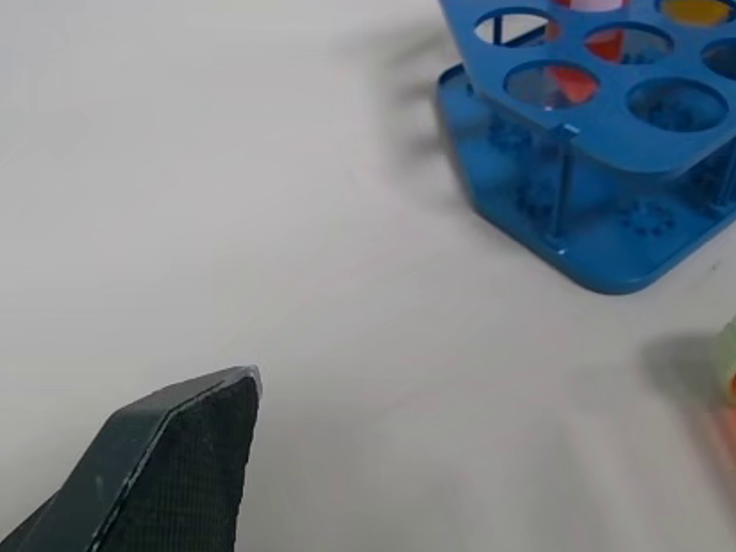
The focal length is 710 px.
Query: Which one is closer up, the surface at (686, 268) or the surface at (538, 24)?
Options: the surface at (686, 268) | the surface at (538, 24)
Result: the surface at (686, 268)
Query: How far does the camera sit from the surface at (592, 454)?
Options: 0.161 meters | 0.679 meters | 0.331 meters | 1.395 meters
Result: 0.161 meters
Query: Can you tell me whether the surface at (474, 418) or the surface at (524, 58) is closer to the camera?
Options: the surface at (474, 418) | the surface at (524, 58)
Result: the surface at (474, 418)
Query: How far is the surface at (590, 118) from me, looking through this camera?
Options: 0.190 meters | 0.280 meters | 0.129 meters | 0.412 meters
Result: 0.190 meters
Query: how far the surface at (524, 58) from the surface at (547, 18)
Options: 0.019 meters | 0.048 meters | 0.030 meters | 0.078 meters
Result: 0.030 meters
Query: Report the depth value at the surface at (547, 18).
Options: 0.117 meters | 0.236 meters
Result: 0.236 meters
